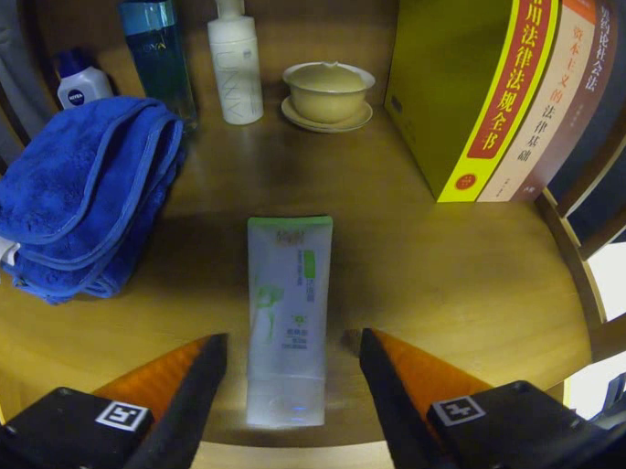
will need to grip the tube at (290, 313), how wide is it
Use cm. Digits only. 4.1
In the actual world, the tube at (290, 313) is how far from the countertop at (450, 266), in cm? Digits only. 11.6
